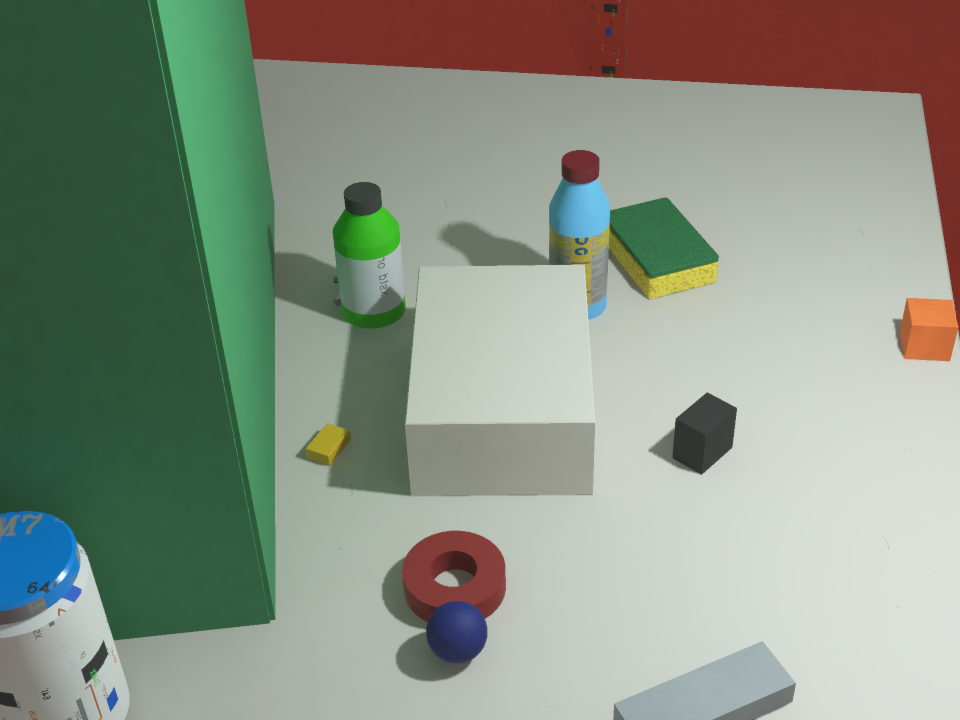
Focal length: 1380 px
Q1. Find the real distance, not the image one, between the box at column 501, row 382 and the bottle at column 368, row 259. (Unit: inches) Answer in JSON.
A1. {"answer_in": 7.5}

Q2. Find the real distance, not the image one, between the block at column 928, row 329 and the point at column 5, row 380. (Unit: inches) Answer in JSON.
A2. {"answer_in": 27.6}

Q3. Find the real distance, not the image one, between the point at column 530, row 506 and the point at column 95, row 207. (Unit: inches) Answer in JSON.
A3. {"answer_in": 16.5}

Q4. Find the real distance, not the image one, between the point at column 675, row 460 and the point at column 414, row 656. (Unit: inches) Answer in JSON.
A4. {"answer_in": 10.2}

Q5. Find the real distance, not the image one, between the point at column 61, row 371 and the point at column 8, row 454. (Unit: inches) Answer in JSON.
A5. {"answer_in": 2.8}

